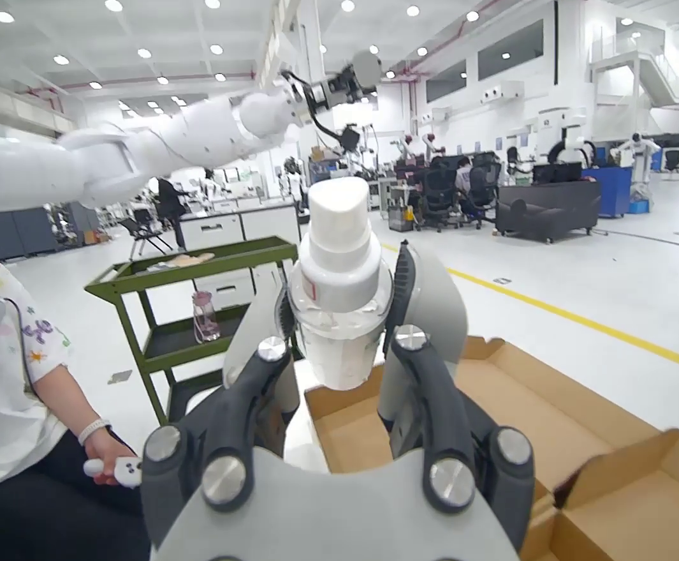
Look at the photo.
The front-to-back separation from the spot at 370,66 back to the spot at 14,231 is 4.43m.
The distance between the lens and the spot at 454,134 is 6.40m.
Taking depth into account, the spot at 516,16 and the spot at 370,66 are 7.33m apart.
In this image, the depth of the spot at 74,279 is roughly 4.09m.
Along the camera's viewing axis, the spot at 400,43 is 6.01m out.
The distance from the camera to the spot at 516,16 is 5.15m.
